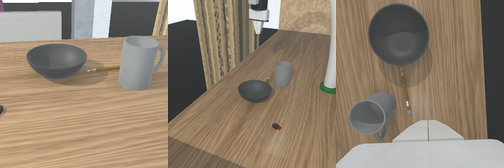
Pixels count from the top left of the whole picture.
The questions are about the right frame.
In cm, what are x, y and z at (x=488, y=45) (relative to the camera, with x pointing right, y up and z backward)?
(63.0, 35.0, -110.2)

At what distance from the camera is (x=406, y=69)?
1.205 ft

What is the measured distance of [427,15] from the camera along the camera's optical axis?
1.152ft

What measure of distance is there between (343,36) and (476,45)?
37.3 cm

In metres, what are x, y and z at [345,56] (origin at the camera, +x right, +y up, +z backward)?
(-0.207, 0.077, -0.369)

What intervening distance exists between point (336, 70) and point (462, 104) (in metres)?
0.379

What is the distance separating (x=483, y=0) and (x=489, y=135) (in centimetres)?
126.3

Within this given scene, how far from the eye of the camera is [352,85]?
37.6 cm

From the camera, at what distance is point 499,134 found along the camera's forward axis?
1180mm

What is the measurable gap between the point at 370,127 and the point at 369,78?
0.139 meters

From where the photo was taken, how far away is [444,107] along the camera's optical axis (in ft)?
1.231

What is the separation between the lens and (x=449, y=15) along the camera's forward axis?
0.349 m

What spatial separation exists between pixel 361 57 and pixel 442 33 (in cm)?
23.9

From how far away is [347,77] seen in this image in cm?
37.4

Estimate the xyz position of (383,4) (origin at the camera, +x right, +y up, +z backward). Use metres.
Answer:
(-0.098, 0.217, -0.352)

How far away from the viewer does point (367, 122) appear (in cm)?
32.3

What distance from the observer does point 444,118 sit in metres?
0.379
